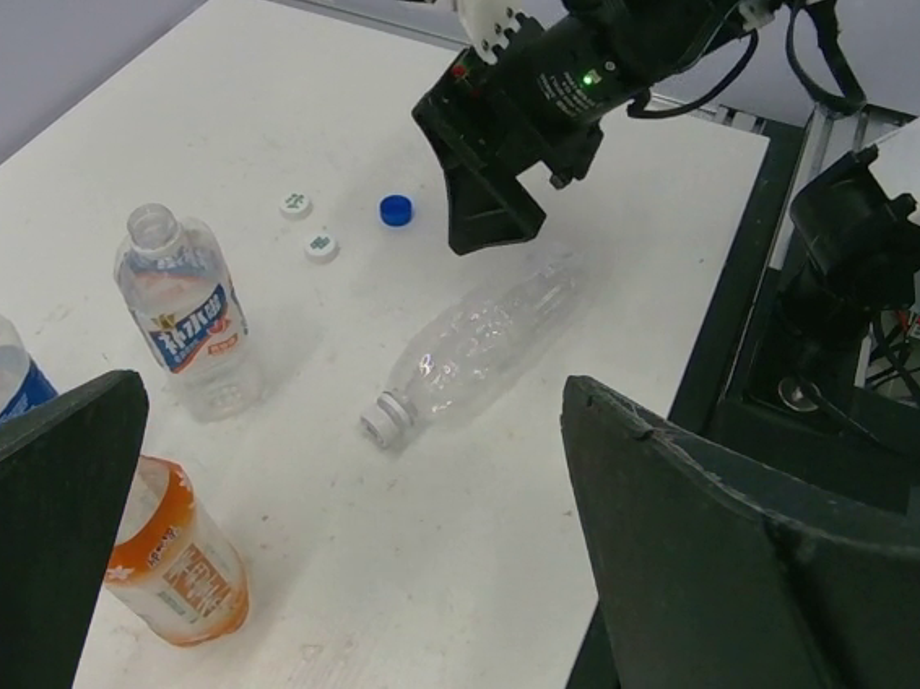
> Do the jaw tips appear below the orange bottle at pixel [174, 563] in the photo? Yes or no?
No
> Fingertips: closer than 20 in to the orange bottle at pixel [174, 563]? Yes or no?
Yes
